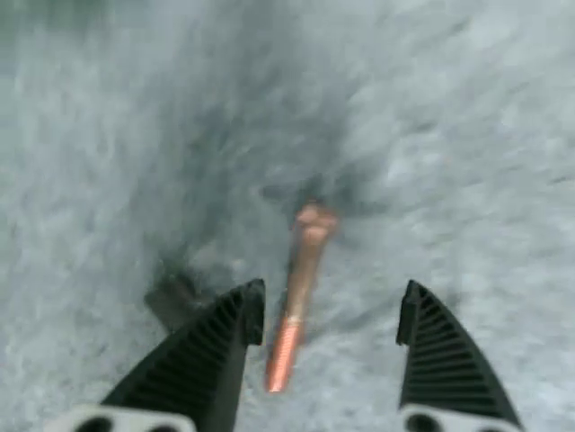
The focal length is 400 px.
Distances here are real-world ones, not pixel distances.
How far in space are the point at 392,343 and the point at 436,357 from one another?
6.7cm

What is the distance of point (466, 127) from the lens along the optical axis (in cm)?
16.5

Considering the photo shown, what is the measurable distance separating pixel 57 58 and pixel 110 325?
11.2cm

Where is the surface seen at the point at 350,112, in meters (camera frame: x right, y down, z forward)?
(0.022, -0.043, 0.166)

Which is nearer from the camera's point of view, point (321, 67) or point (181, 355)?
point (181, 355)

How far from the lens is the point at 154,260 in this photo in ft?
0.526

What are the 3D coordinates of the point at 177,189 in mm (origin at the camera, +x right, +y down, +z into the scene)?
(-49, -11, 163)

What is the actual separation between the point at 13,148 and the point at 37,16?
58mm

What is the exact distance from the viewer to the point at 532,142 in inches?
6.47

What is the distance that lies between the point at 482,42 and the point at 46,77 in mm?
182

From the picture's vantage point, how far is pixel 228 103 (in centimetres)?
16.7

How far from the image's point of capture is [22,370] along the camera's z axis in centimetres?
15.7

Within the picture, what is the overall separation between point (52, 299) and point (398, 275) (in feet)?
0.446

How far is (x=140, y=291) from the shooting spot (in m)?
0.159

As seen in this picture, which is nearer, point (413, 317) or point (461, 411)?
point (461, 411)

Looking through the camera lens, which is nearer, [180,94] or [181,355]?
[181,355]

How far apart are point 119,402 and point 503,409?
0.073 meters

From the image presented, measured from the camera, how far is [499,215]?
161 millimetres

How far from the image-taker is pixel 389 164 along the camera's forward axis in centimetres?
16.4

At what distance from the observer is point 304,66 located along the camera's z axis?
16.8 cm

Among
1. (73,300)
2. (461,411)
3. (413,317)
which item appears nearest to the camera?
(461,411)

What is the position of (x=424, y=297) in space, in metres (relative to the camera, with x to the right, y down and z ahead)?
(0.035, 0.023, 0.113)

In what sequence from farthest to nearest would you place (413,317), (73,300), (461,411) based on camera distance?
1. (73,300)
2. (413,317)
3. (461,411)
